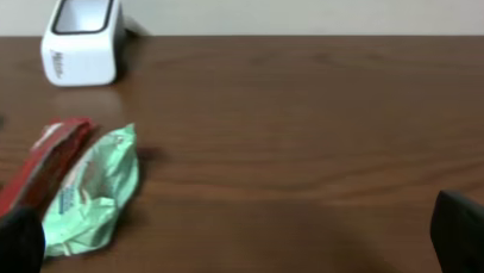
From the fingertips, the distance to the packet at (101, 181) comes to 0.221 meters.
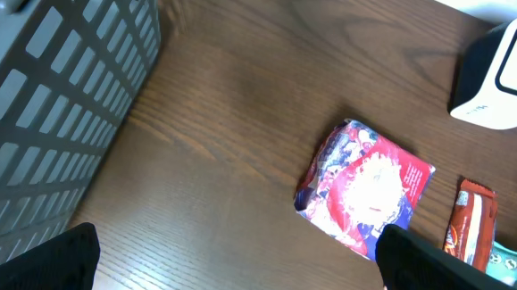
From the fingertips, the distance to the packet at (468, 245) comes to 0.412 meters.
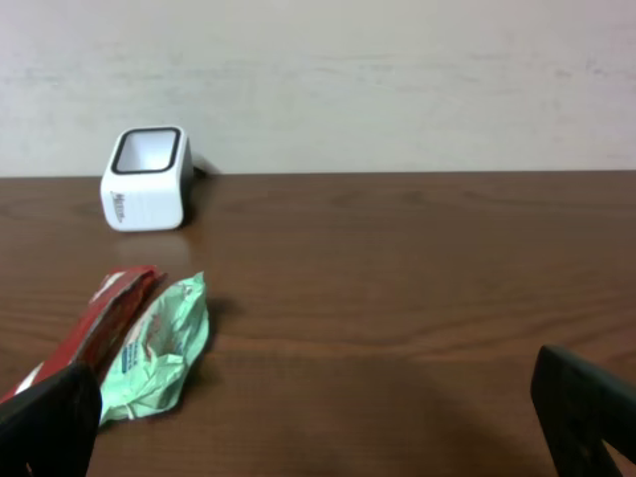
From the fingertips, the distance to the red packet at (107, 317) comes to 0.274 meters.
